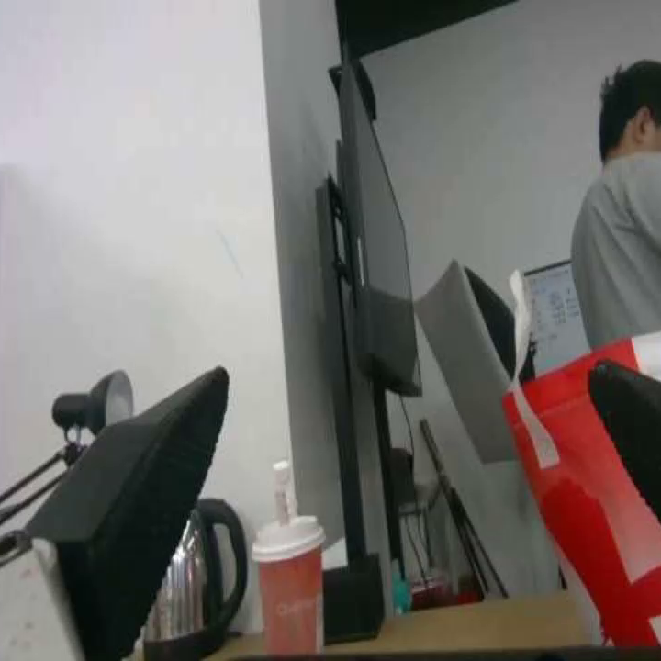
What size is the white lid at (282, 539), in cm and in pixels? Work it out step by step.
Real size ~ 8.3 cm
Opposite edges: (253, 547), (322, 530)
Size in the image = sqrt((322 - 253)**2 + (547 - 530)**2) = 71 px
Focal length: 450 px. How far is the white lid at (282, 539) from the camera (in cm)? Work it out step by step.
Depth = focal length * real size / size in the image = 450 * 8.3 / 71 = 52.6 cm
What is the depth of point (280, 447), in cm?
100.2
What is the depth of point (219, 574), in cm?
92.4
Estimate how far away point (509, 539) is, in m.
3.21
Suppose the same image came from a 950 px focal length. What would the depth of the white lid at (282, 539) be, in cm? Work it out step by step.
Depth = focal length * real size / size in the image = 950 * 8.3 / 71 = 111.1 cm
